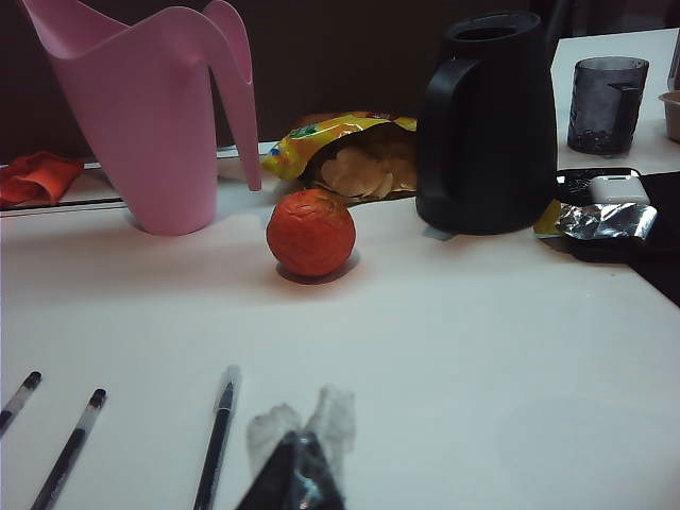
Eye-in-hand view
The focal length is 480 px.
does the tool need to go right to center on the pens at (215, 439) -> no
how far forward must the claw go to be level with the pens at (215, 439)
(in cm) Digits only. -> 11.5
